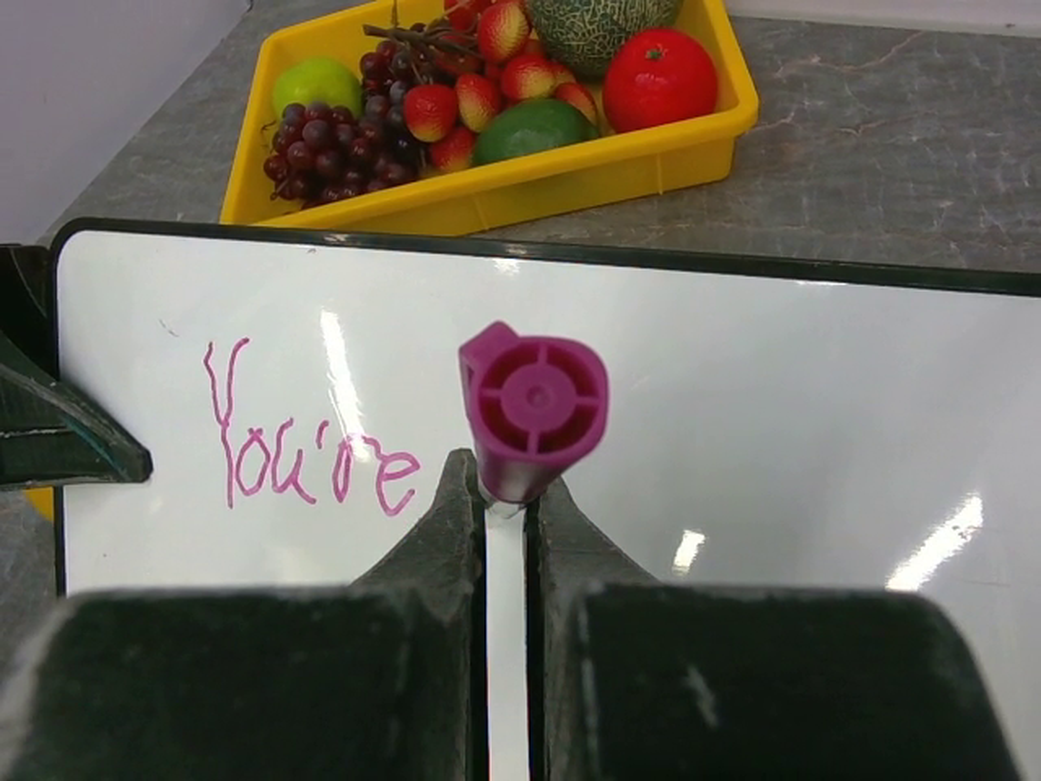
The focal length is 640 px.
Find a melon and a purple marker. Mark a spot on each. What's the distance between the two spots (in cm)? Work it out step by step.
Melon: at (583, 33), depth ≈ 44.5 cm
Purple marker: at (532, 389), depth ≈ 6.1 cm
Offset across the image ≈ 25.6 cm
Depth offset = 44.5 - 6.1 = 38.4 cm
Total distance = √(offset across the image² + depth offset²) = √(25.6² + 38.4²) = 46.2 cm
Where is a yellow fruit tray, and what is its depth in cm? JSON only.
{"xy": [623, 166], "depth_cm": 41.3}
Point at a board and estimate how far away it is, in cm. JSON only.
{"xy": [822, 423], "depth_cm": 17.3}
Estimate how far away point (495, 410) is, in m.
0.06
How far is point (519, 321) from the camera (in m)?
0.20
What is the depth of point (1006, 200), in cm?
38.1
